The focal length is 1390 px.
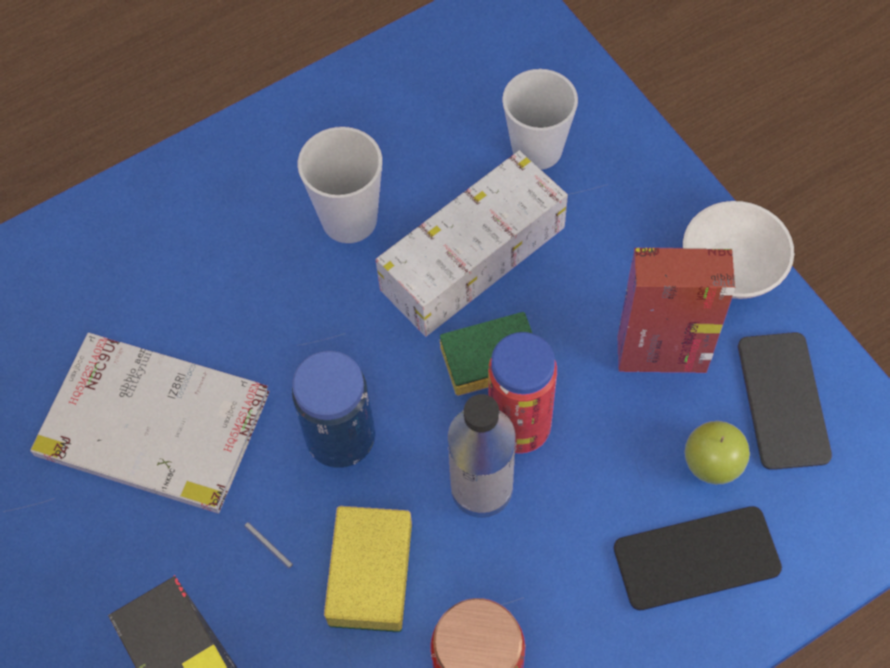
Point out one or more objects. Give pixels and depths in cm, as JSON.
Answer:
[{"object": "book", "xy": [151, 422], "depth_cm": 136.7}, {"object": "jar", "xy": [334, 408], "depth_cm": 124.1}]

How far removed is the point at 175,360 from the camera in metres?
1.397

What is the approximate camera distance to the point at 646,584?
4.224 ft

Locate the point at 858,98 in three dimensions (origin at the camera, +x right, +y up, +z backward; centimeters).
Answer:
(70.8, 40.2, -237.9)

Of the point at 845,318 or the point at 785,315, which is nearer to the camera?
the point at 785,315

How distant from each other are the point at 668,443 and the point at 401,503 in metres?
0.267

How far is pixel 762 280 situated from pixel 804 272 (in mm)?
844

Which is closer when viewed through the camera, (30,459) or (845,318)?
(30,459)

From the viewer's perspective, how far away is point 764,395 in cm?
136.9

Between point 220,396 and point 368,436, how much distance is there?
16.2cm

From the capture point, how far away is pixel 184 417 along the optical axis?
1368 mm

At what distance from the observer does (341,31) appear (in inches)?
97.36

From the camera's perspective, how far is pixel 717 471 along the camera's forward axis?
4.258 feet

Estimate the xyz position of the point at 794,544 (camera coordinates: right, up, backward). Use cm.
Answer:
(32.9, -19.8, -130.9)

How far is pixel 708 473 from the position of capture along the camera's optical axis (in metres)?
1.302

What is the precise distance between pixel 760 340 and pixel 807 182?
989mm

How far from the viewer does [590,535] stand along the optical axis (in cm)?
131.8

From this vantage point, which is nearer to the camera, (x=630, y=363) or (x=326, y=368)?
(x=326, y=368)
